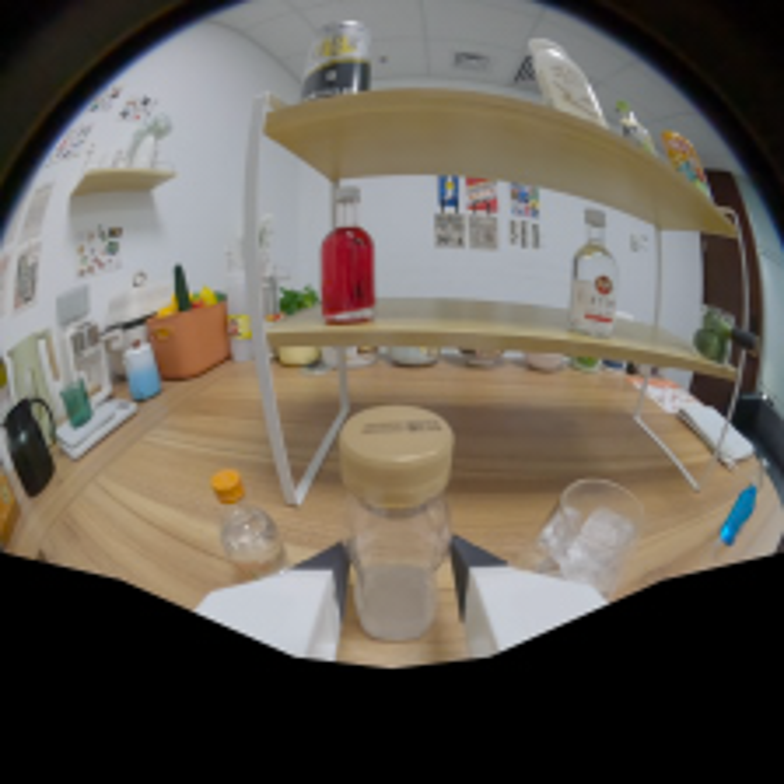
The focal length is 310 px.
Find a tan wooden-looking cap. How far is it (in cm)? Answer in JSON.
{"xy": [390, 456], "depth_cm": 8.8}
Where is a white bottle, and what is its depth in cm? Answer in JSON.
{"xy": [239, 309], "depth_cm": 62.6}
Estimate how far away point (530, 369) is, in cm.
60.7
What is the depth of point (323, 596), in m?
0.075
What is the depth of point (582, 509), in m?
0.168
